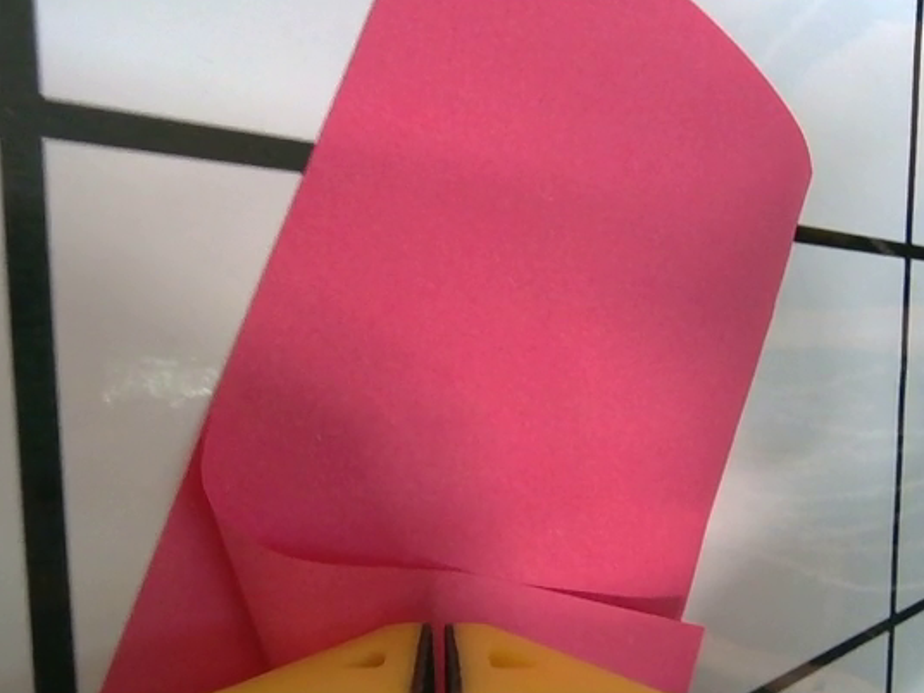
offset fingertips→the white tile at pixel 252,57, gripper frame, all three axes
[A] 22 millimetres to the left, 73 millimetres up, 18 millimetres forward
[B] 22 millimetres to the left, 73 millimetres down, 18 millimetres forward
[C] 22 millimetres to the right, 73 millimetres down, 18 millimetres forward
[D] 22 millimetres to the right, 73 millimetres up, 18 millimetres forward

A

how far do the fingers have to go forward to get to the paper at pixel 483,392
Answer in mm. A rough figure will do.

19 millimetres

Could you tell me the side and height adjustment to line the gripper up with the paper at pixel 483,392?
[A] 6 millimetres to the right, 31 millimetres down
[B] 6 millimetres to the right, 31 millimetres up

B

